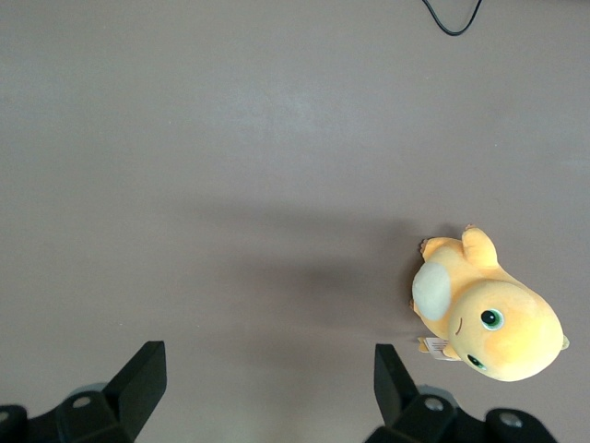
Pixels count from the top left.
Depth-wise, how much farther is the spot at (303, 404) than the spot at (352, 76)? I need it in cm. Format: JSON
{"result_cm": 10.7}
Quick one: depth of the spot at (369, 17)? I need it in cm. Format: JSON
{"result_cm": 51.9}
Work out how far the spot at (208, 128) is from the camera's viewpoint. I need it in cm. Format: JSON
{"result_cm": 54.4}
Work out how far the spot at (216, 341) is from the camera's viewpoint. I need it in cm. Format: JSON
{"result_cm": 61.4}
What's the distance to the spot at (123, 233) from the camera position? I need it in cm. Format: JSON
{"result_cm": 57.6}
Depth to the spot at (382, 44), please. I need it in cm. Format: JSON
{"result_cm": 52.4}
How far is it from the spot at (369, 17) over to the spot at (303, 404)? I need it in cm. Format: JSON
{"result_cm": 62.5}
